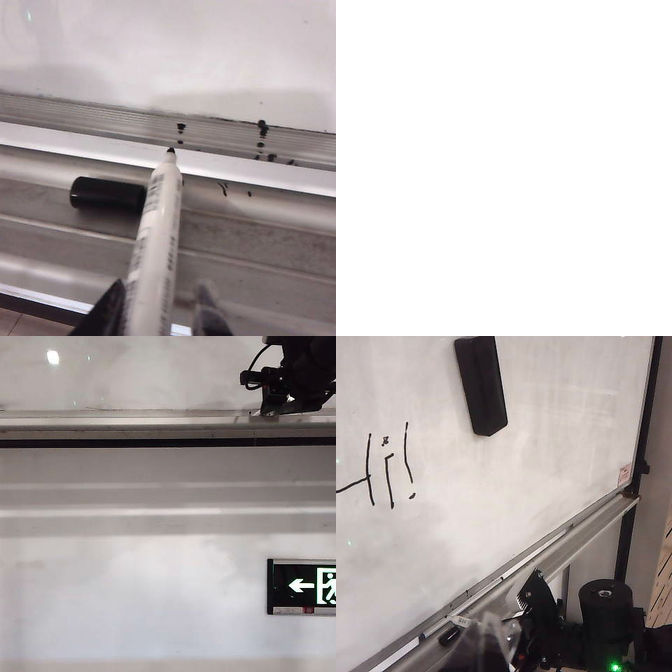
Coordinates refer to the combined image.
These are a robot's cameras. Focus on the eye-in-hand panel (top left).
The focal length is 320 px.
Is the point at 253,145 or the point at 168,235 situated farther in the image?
the point at 253,145

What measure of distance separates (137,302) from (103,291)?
0.137 ft

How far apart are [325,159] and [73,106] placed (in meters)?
0.123

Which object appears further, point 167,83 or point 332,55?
point 167,83

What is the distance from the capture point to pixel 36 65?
15.3 centimetres

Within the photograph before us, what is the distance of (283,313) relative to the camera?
109 mm

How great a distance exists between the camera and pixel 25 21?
140 millimetres

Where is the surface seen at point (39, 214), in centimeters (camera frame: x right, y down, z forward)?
(-5.9, 2.1, 15.1)

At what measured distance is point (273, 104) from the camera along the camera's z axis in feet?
0.443

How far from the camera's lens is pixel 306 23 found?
4.41 inches

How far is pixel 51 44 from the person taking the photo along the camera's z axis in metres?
0.144

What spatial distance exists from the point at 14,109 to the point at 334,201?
163 mm

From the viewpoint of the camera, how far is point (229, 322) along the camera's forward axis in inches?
4.32

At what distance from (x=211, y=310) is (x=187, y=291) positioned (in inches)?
1.46

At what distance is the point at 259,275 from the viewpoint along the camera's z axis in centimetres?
12.1

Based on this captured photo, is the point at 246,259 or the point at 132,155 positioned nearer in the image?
the point at 246,259

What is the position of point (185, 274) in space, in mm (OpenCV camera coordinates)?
(7, 41, 124)
